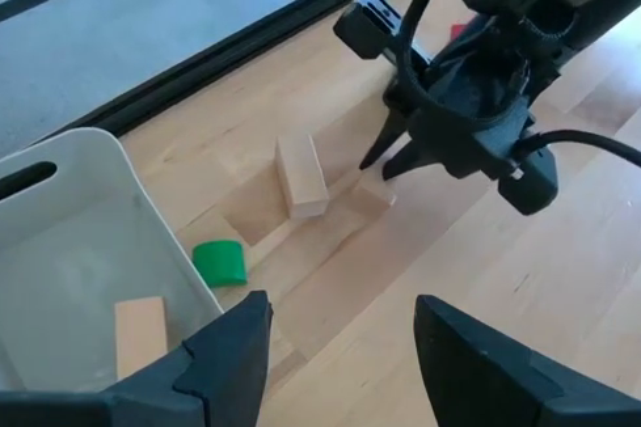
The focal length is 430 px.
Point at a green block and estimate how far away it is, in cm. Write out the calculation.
Location: (218, 254)
Edge pixels: (216, 242), (221, 286)
Apparent span = sqrt((221 - 216)^2 + (286 - 242)^2) = 44 px
True span ≈ 3.3 cm
Depth = focal length * true span / apparent span = 430 * 3.3 / 44 = 32.2 cm
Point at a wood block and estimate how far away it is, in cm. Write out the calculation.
Location: (299, 170)
Edge pixels: (290, 136), (311, 215)
Apparent span = sqrt((311 - 290)^2 + (215 - 136)^2) = 82 px
True span ≈ 6.8 cm
Depth = focal length * true span / apparent span = 430 * 6.8 / 82 = 35.7 cm
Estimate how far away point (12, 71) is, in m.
1.246
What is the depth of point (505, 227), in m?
0.375
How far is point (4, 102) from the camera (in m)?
1.201
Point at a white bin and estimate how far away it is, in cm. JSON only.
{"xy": [8, 274], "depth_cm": 29.9}
